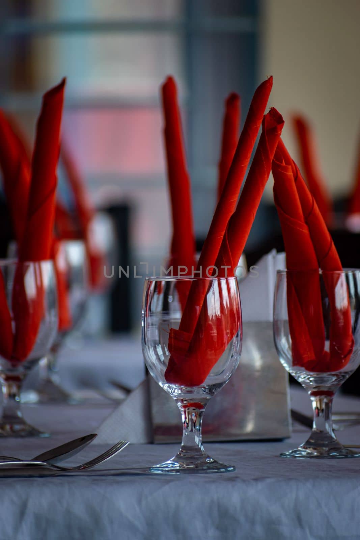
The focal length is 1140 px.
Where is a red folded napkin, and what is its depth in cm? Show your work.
Position in the image: (213, 248)
Edge pixels: (176, 382), (271, 77)
Size in the image = sqrt((271 - 176)^2 + (382 - 77)^2) = 319 px
Actual size ≈ 26.6 cm
Distance = focal length * actual size / size in the image = 1140 * 26.6 / 319 = 95.1 cm
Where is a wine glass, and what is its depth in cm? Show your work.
Position in the image: (191, 354)
Edge pixels: (191, 278), (191, 471)
Size in the image = 471 - 278 = 193 px
Actual size ≈ 15.9 cm
Distance = focal length * actual size / size in the image = 1140 * 15.9 / 193 = 93.9 cm
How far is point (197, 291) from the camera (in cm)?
92.8
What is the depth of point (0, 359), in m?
1.082
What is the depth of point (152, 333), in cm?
94.7
